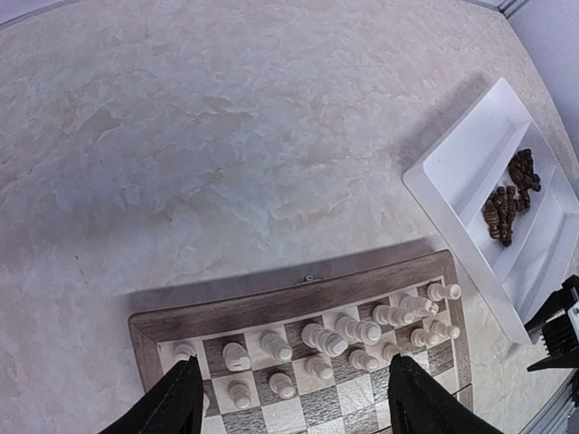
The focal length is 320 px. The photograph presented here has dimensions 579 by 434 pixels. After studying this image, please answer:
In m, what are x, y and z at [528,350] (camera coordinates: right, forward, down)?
(0.322, 0.322, 0.179)

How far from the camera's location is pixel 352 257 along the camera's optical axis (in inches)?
11.06

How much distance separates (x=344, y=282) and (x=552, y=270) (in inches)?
14.41

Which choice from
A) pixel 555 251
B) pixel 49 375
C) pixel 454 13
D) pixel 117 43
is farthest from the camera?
pixel 454 13

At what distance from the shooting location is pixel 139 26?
27.4 cm

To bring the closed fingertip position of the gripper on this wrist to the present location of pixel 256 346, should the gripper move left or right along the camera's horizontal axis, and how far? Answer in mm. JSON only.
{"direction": "left", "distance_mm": 26}

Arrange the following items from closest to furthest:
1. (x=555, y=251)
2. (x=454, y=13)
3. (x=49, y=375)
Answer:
(x=49, y=375) < (x=555, y=251) < (x=454, y=13)

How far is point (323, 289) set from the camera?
0.793 feet

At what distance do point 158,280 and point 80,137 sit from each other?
0.148 meters

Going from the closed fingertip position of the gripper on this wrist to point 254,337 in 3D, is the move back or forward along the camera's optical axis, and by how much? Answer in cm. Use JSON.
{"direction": "forward", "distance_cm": 12.7}

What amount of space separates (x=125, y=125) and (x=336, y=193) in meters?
0.202

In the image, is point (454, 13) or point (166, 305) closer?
point (166, 305)

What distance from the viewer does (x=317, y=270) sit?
270 mm

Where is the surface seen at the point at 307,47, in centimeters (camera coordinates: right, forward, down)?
(1.8, 32.0, -18.8)

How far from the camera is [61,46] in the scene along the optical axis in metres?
0.247

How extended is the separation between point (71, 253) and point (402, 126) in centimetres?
34.8

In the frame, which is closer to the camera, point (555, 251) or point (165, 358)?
point (165, 358)

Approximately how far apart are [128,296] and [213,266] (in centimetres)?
7.4

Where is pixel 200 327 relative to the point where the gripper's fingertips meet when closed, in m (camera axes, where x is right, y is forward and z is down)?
(-0.065, 0.118, 0.028)

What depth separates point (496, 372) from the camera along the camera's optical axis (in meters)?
0.300

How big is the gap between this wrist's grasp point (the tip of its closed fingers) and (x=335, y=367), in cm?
15.6

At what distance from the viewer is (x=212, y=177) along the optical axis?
263 millimetres

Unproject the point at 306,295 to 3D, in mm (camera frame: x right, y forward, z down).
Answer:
(12, 237, 59)

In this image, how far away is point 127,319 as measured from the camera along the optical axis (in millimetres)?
221

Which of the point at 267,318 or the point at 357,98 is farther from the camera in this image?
the point at 357,98

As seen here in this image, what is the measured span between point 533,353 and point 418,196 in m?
0.294

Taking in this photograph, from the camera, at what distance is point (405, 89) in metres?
0.345
